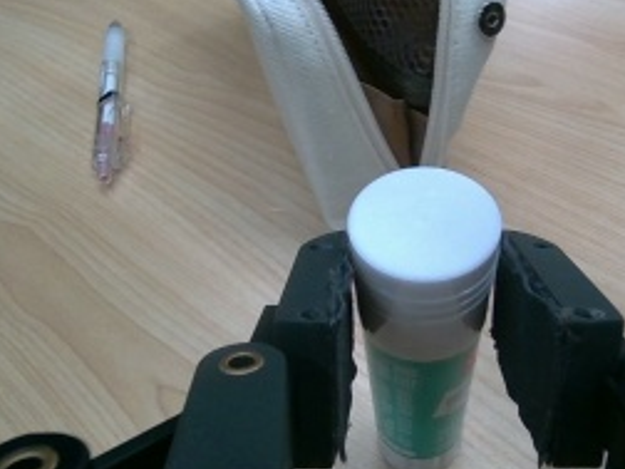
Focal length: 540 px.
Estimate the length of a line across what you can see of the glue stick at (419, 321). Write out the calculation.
Actual span ≈ 2.0 cm
Edge pixels: (363, 321), (484, 321)
Span in the image = 484 - 363 = 121 px
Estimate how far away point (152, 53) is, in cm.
31.3
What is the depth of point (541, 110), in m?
0.258
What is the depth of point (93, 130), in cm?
26.9
